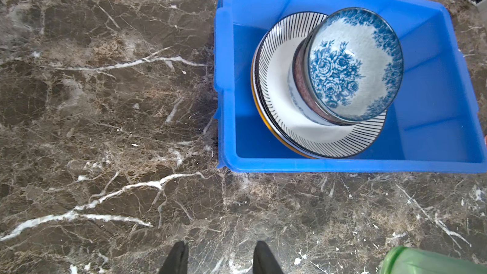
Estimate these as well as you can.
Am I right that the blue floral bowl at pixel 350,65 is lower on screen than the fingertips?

No.

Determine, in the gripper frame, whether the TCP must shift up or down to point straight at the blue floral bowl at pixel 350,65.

It's up.

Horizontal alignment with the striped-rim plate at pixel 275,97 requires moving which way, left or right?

Looks like right.

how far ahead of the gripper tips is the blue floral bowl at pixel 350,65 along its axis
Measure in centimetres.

21.6 cm forward.

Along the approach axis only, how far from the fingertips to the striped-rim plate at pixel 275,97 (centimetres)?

Still 21.8 cm.

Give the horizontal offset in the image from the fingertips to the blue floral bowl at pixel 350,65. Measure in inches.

Best guess: 6.9 in right.

